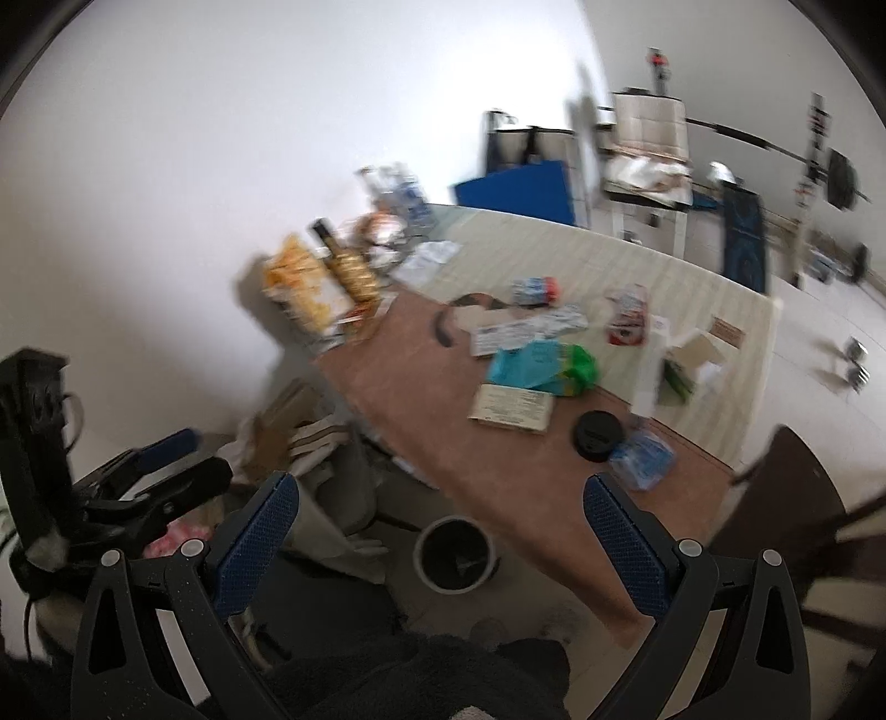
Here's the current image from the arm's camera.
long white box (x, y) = [526, 330]
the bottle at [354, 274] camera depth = 85.6 cm.
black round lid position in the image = [598, 435]
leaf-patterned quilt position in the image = No leaf-patterned quilt in view.
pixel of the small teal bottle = Not in view.
